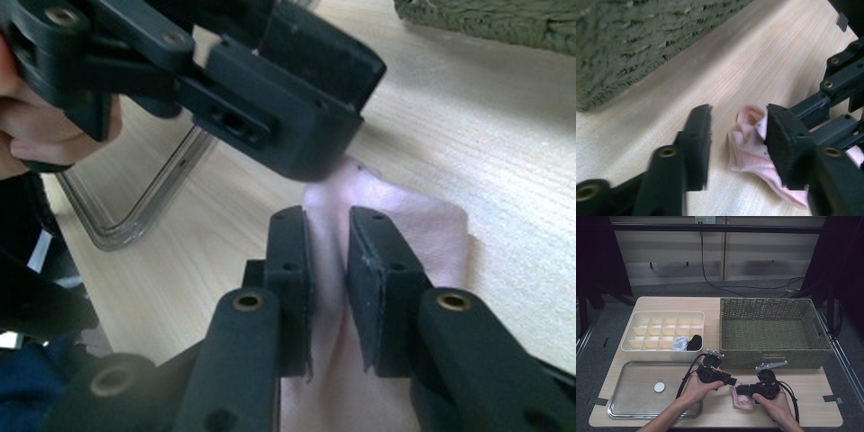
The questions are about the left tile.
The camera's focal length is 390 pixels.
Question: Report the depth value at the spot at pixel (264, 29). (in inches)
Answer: 5.1 in or so.

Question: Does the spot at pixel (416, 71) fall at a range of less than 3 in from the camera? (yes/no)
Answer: no

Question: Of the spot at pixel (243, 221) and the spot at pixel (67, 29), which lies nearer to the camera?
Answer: The spot at pixel (67, 29), by the look of it.

